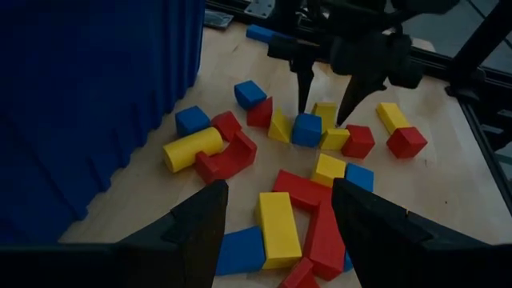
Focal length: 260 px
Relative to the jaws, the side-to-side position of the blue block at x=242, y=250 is 2.3 cm left.
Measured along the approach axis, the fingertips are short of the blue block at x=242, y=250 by 7.8 cm.
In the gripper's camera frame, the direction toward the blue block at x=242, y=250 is down.
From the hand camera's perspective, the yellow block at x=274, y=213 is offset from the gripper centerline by 8.2 cm down.
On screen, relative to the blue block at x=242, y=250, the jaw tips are higher.
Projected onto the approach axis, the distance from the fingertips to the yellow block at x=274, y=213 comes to 10.4 cm.
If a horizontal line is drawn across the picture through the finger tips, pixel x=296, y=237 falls below it.
